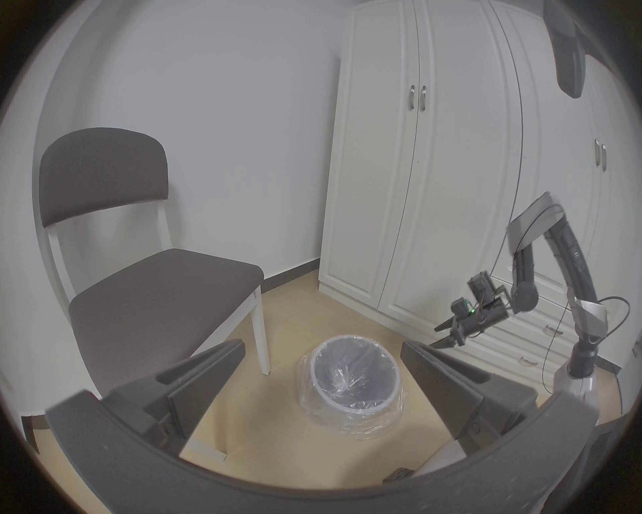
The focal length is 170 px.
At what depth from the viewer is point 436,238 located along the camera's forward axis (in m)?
0.587

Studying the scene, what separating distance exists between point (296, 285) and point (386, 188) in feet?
2.619

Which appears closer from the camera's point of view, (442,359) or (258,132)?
(442,359)

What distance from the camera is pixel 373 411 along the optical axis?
0.279 m

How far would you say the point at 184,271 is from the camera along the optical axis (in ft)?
1.098

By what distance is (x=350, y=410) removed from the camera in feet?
0.922

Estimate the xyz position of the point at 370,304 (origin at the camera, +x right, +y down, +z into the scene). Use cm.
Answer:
(25.9, 24.4, 86.1)

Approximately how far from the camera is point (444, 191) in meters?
0.525

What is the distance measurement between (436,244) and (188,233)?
0.984 metres

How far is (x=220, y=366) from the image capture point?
2.64 inches

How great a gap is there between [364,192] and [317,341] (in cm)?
70.1

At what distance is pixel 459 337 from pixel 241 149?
982 millimetres

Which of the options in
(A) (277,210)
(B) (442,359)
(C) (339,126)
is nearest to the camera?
(B) (442,359)

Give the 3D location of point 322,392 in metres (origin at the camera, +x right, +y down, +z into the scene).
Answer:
(0.004, 0.295, 0.318)

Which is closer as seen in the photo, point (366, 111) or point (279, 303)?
point (366, 111)

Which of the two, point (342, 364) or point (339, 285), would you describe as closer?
point (342, 364)

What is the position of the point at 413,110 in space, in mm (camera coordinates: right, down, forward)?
(359, -570, 494)

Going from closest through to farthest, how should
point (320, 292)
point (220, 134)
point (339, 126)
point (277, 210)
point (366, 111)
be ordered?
1. point (220, 134)
2. point (366, 111)
3. point (339, 126)
4. point (277, 210)
5. point (320, 292)

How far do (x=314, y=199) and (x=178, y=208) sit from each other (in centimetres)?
77.9

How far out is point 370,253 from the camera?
2.602ft

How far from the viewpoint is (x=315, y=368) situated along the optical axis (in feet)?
1.232

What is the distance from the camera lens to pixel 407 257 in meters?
0.683

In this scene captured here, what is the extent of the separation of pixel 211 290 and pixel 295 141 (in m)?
0.871
